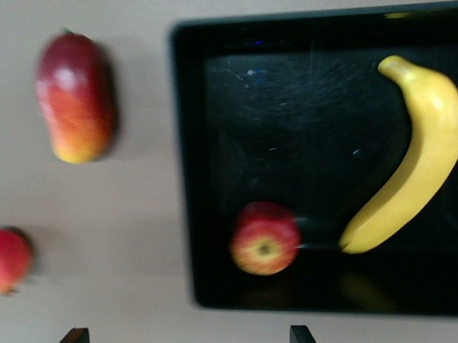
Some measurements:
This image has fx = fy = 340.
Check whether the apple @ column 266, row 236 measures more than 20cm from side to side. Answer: no
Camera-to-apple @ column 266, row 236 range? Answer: 32.2cm
